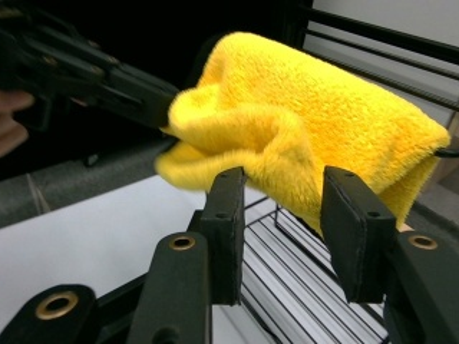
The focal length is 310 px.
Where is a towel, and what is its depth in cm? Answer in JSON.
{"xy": [313, 122], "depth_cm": 15.0}
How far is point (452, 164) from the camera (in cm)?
152.7
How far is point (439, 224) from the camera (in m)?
1.322
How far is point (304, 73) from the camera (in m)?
0.152
